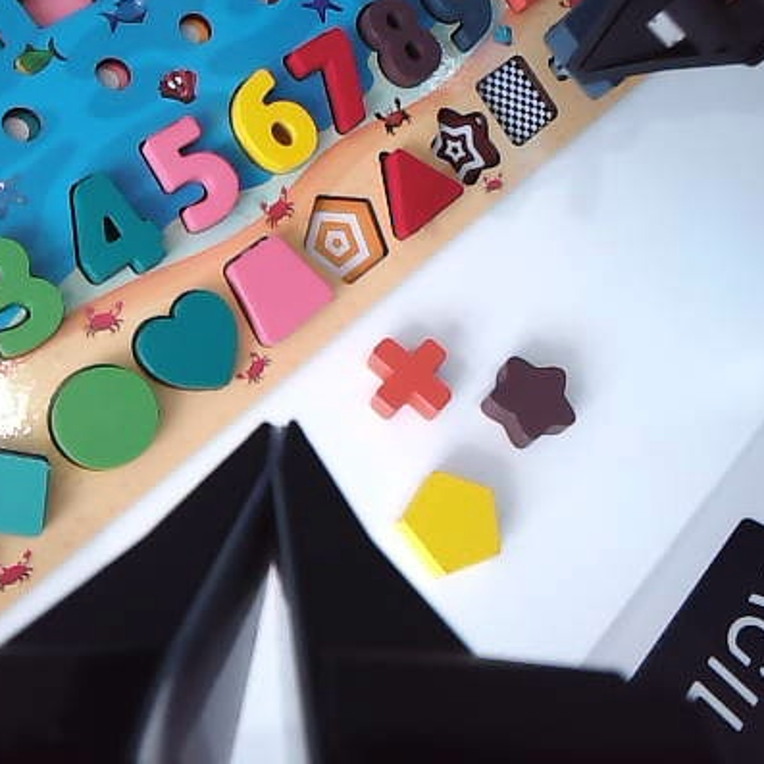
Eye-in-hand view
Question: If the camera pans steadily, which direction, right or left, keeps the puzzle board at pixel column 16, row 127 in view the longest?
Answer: left

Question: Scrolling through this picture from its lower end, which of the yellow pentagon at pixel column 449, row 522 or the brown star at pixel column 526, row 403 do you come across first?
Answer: the yellow pentagon

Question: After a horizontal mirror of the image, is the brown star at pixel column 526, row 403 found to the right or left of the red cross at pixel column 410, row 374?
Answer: left

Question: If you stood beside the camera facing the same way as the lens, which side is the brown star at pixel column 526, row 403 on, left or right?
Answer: right

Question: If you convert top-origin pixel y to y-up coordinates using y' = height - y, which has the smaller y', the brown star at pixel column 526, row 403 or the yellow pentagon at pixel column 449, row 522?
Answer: the yellow pentagon

